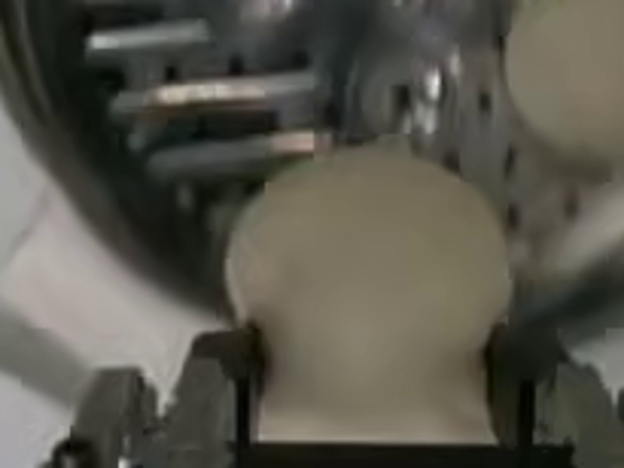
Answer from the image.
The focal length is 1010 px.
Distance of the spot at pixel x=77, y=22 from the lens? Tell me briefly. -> I'd say 36.9 centimetres.
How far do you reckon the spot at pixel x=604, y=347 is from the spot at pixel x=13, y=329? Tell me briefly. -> Estimated: 30.8 centimetres.
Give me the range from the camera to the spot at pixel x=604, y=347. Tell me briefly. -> About 54.7 centimetres.
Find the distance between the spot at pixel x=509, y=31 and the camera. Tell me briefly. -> 38.7 centimetres.
